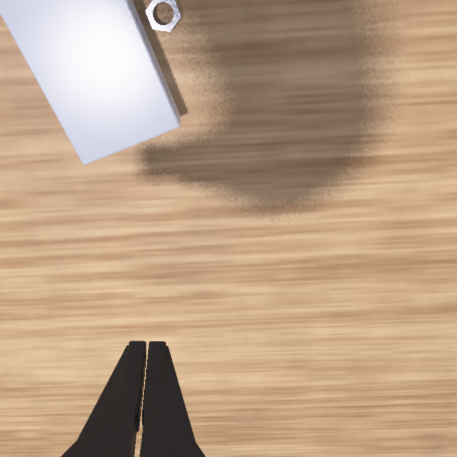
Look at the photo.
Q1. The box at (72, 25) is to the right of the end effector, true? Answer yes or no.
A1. No.

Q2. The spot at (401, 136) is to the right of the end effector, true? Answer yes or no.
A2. Yes.

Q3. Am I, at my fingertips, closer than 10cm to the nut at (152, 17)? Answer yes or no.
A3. No.

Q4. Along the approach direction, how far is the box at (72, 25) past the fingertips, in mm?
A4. 113mm.

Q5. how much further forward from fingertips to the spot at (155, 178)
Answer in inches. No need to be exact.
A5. 5in.

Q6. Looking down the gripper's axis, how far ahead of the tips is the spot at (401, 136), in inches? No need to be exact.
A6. 5in.

